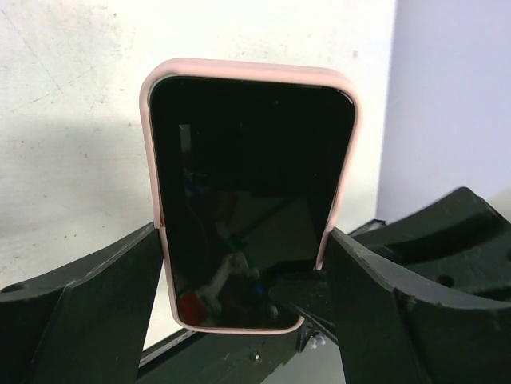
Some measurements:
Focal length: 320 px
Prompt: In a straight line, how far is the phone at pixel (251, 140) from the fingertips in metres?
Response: 0.054

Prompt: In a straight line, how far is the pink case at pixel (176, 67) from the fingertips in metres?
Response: 0.080

